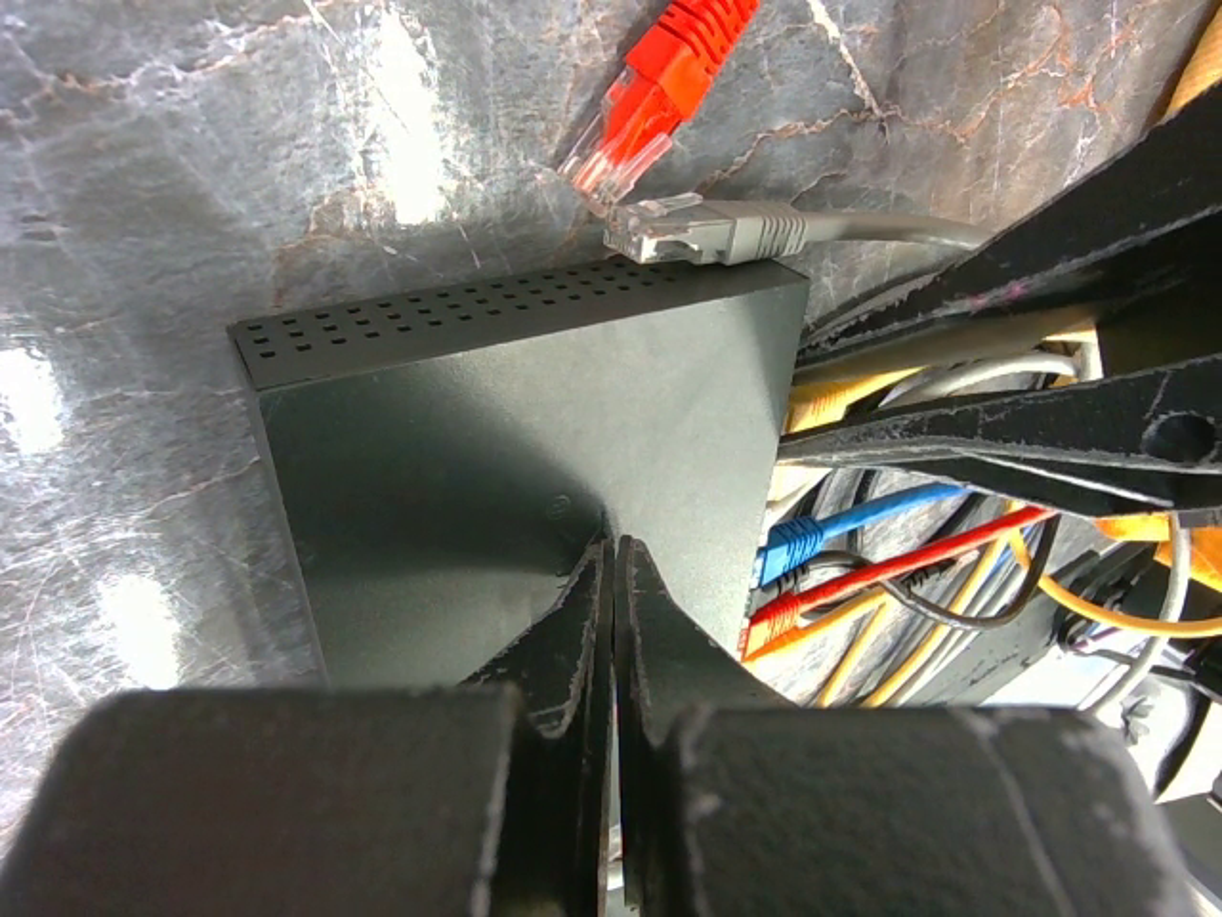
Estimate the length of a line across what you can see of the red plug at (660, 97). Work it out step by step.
True size ~ 1.4 cm
Opposite edges: (621, 74), (692, 116)
Size in the image = sqrt((692 - 621)**2 + (116 - 74)**2) = 82 px
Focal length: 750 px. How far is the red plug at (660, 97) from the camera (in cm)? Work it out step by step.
Distance from the camera = focal length * true size / size in the image = 750 * 1.4 / 82 = 12.8 cm
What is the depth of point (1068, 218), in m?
0.12
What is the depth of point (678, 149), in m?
0.14
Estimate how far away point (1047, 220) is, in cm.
12.8
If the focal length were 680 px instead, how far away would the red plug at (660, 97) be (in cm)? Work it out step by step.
Distance from the camera = focal length * true size / size in the image = 680 * 1.4 / 82 = 11.6 cm
